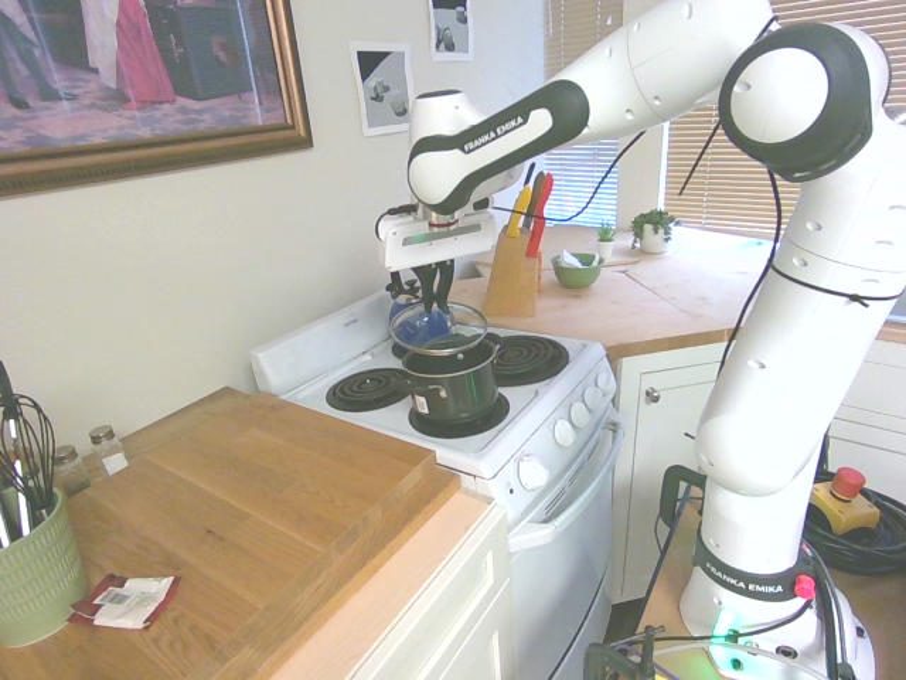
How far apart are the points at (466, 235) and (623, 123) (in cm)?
35.5
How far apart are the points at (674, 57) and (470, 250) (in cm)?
44.8
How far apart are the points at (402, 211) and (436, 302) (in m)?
0.175
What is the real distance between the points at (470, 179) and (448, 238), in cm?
22.7
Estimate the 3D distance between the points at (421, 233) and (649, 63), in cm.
41.1
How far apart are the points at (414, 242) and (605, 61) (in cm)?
39.2
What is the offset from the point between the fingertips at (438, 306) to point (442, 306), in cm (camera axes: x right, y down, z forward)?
0.8, 0.1, -1.1
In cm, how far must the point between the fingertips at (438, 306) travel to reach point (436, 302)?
2.2
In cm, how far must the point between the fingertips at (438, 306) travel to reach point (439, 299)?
2.4
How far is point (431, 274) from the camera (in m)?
0.923
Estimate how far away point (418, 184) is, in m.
0.708
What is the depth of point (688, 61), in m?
0.533
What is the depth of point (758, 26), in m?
0.506
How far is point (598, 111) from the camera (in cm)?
58.8
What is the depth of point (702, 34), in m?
0.517
